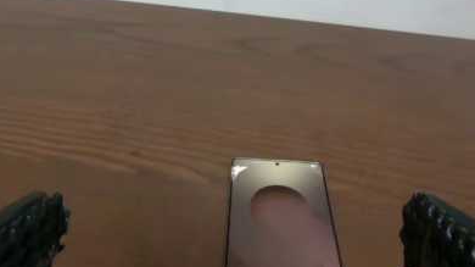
lateral correction for the phone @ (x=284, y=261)	right
TCP approach distance the phone	11 cm
